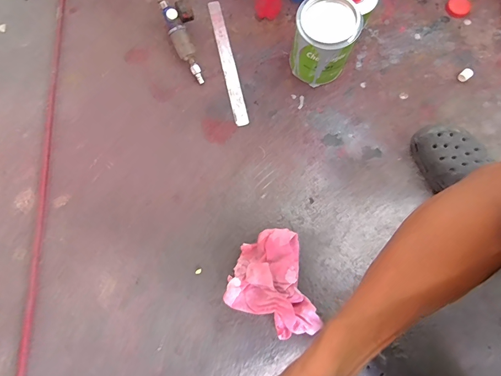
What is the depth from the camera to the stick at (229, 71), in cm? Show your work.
Edge pixels: (213, 1), (243, 126)
True span across the view: about 26.2 cm
Span in pixels = sqrt((243 - 213)^2 + (126 - 1)^2) = 129 px
Focal length: about 330 px
Distance from the camera = focal length * true span / span in pixels = 330 * 26.2 / 129 = 67.0 cm
